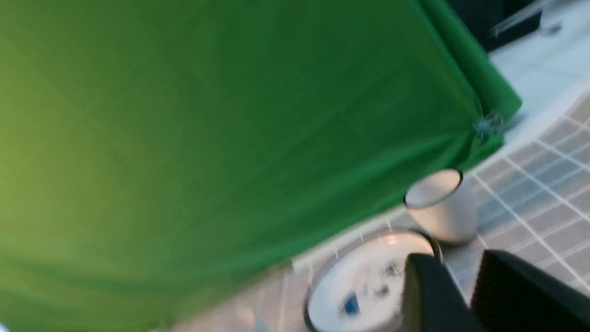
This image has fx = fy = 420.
point-to-point distance the picture plate located at column 363, row 281–the black-rimmed cup located at column 442, row 207 (centimeters): 14.5
the black-rimmed cup located at column 442, row 207_width (centimeters): 7.3
